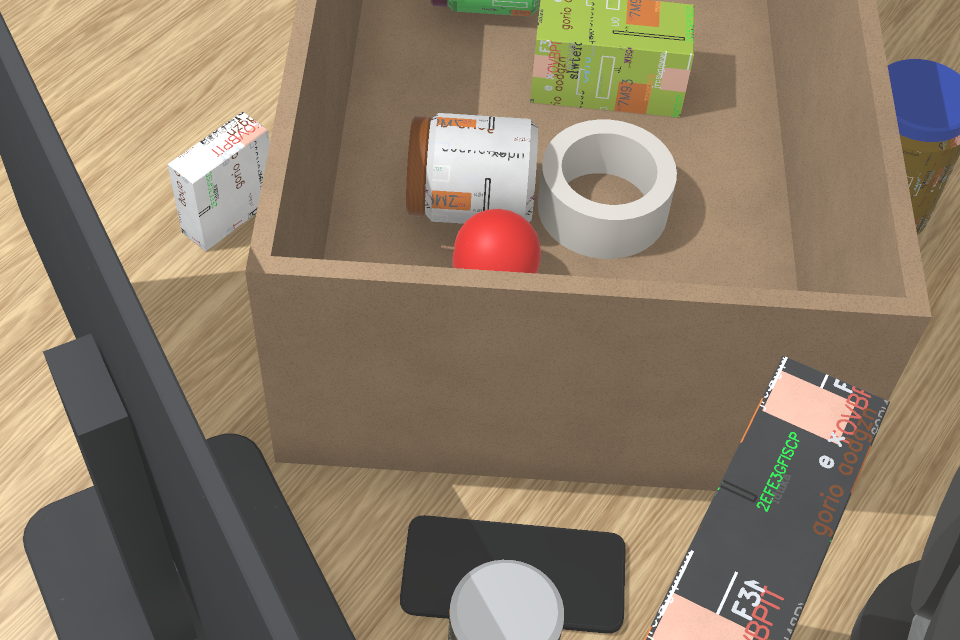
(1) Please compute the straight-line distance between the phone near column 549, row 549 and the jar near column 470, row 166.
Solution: ~29.8 cm.
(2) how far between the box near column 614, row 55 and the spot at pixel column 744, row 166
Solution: ~14.4 cm.
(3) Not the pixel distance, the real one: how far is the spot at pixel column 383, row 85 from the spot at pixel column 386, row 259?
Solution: ~19.3 cm.
